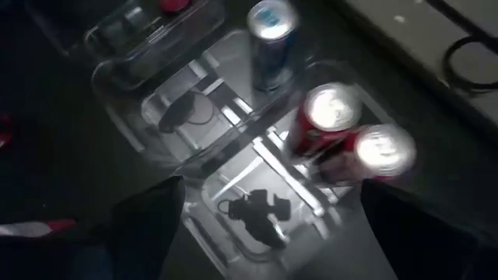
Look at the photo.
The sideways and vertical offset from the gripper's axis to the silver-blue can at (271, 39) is 1 cm to the right and 7 cm up.
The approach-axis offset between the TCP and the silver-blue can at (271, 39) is 20 cm.
